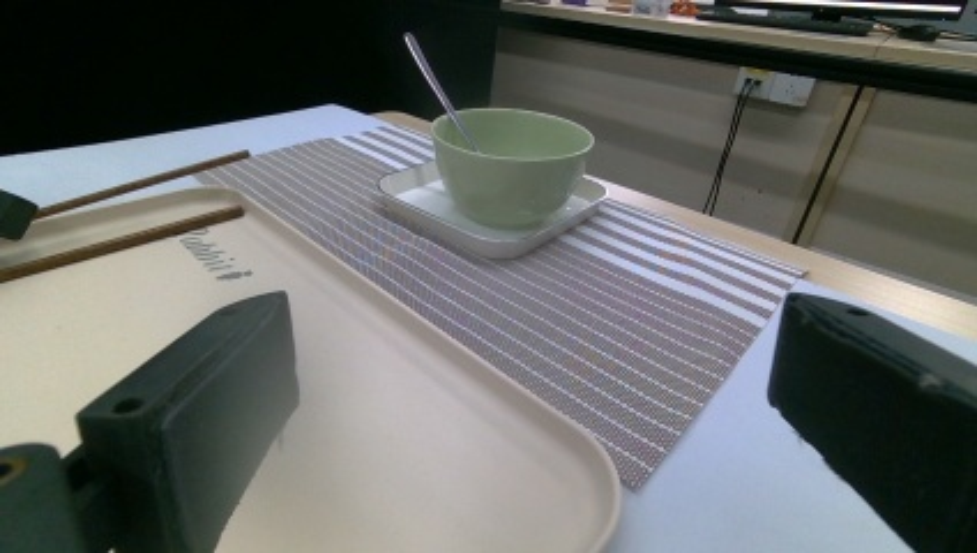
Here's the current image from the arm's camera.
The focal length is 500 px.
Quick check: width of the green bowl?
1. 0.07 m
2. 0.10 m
2
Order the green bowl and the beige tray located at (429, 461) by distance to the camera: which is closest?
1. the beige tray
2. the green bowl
1
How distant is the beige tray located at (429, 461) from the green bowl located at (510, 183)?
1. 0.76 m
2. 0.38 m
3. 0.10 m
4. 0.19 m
4
